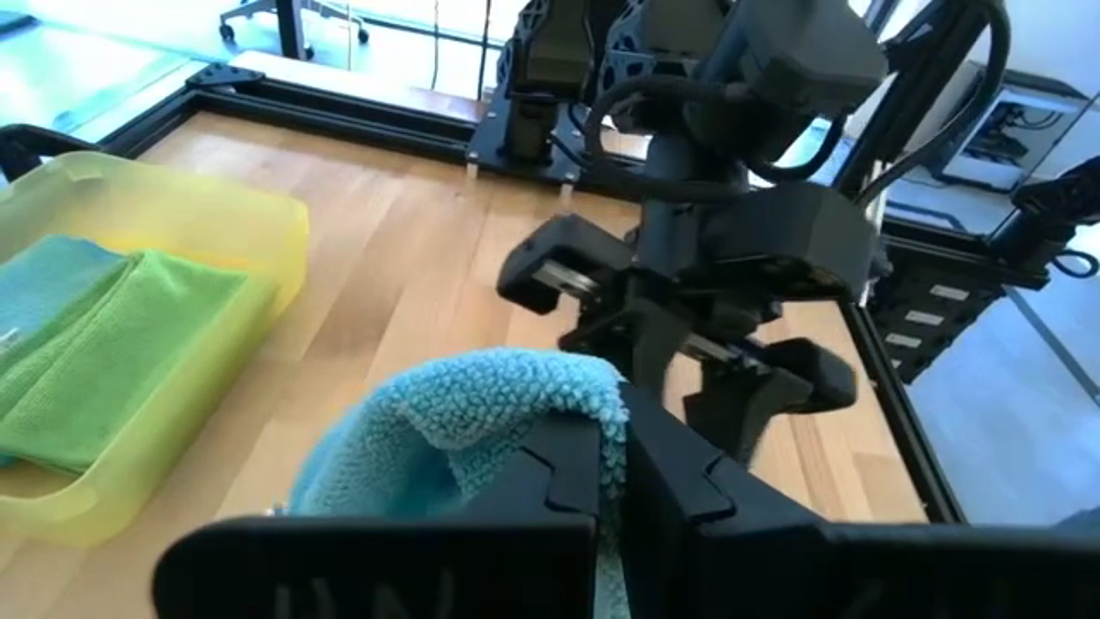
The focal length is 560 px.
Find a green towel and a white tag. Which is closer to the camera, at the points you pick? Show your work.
Green towel: at (81, 372), depth: about 31.5 cm
White tag: at (918, 317), depth: about 69.6 cm
Depths: 31.5 < 69.6
Answer: green towel
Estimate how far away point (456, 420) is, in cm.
9.6
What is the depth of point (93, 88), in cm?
217.0
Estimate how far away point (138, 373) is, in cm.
33.2
